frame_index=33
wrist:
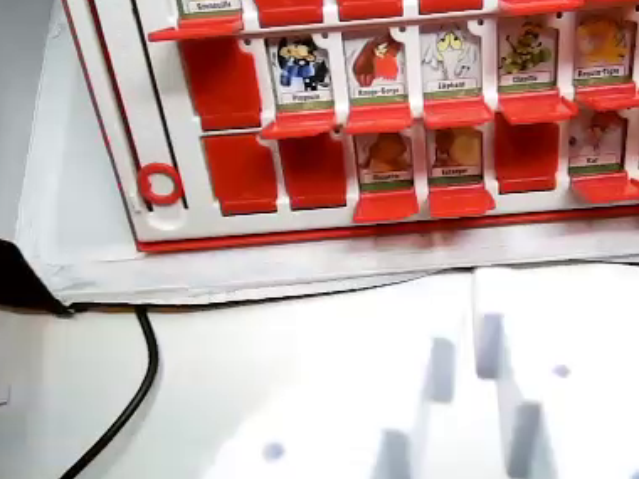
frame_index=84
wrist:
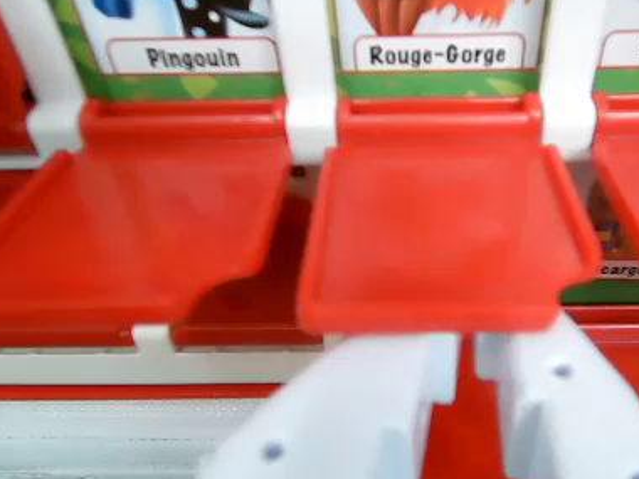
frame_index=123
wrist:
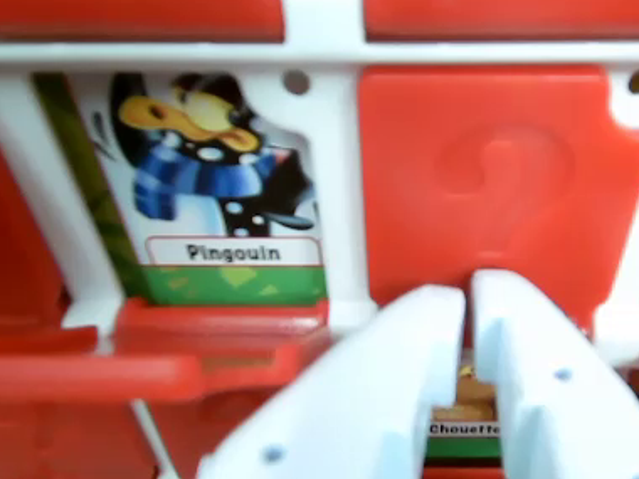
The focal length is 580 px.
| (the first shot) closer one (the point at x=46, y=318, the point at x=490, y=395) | the point at x=490, y=395 |
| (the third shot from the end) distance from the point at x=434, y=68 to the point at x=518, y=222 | 0.082 meters |
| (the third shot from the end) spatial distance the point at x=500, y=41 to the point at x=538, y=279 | 0.114 meters |
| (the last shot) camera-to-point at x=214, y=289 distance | 0.081 meters |
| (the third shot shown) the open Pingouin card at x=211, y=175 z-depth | 0.070 meters |
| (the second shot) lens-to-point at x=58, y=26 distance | 0.075 meters |
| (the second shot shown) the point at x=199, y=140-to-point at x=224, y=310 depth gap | 0.023 meters |
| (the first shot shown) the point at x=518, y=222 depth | 0.264 meters |
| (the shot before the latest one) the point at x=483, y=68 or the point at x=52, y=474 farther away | the point at x=52, y=474 |
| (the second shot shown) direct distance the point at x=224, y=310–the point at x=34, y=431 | 0.057 meters |
